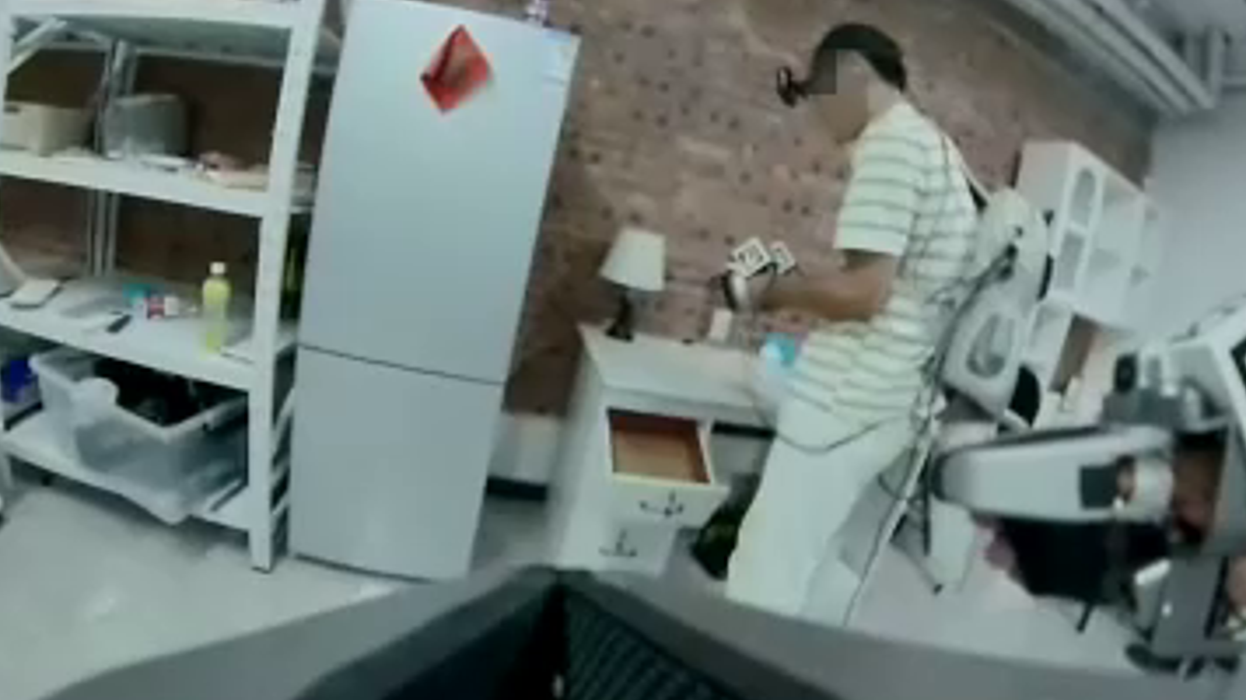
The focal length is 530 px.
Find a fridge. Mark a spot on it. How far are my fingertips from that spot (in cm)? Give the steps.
Where the fingertips would meet: at (583, 560), depth ≈ 11.0 cm
Fridge: at (425, 278), depth ≈ 122.7 cm
Forward = object depth - fingertip depth = 122.7 - 11.0 = 111.7 cm
Right of the fingertips ≈ -29.6 cm
Down from the fingertips ≈ -14.7 cm
Distance = sqrt(forward^2 + right^2 + down^2) = sqrt(111.7^2 + (-29.6)^2 + (-14.7)^2) = 116.5 cm
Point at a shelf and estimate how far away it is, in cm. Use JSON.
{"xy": [89, 134], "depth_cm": 151.9}
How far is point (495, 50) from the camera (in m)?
1.116
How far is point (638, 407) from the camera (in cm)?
140.0
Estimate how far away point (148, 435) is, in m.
1.075
